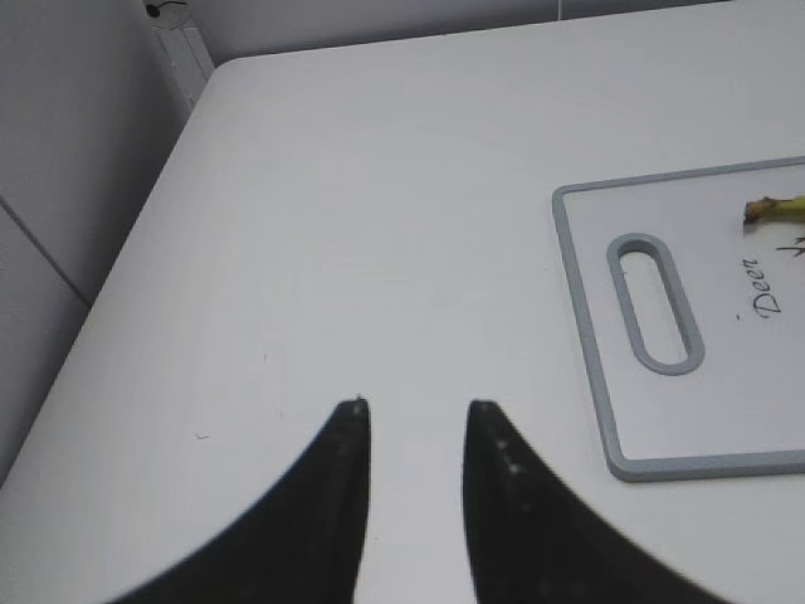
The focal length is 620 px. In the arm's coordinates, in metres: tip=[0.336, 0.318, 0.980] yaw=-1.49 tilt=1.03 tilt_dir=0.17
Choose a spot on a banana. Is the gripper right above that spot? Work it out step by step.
Banana: at (770, 208)
Spot straight below the gripper: below the image
Error right in the image: about 0.207 m
Error up in the image: about 0.245 m
Image right, in the arm's axes = (cos(yaw), sin(yaw)) = (cos(-1.49), sin(-1.49)) = (0.081, -0.997)
Image up, in the arm's axes = (-sin(yaw), cos(yaw)) = (0.997, 0.081)
Move = error right * image right + error up * image up = 0.207 * (0.081, -0.997) + 0.245 * (0.997, 0.081) = (0.261, -0.187) m
New position = tip + move = (0.336, 0.318) + (0.261, -0.187) = (0.597, 0.131) m
Length of the move = sqrt(0.261^2 + (-0.187)^2) = 0.321 m
Lined up (within 0.02 m)? 0.321 >= 0.02, so no
